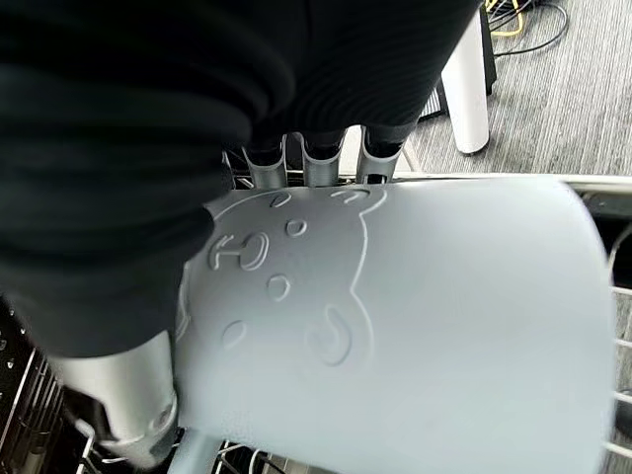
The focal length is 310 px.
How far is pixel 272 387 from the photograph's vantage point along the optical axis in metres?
0.08

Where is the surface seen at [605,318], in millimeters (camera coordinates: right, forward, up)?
(64, 64, -14)

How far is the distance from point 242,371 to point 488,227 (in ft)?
0.24

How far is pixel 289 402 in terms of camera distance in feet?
0.27

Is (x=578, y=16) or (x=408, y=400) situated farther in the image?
(x=578, y=16)

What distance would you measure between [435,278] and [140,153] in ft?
0.23

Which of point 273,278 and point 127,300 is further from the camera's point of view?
point 273,278

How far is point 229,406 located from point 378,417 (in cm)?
4.2

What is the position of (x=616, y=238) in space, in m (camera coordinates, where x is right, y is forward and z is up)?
(0.123, 0.120, 0.006)

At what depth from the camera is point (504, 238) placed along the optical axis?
0.246ft

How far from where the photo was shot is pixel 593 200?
0.406 feet

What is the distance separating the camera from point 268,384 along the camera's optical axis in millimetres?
85

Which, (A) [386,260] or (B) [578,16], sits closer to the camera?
(A) [386,260]

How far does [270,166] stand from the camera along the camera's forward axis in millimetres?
140

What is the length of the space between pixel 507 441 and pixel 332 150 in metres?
0.11

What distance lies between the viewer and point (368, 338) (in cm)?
7.8

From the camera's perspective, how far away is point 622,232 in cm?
11.9

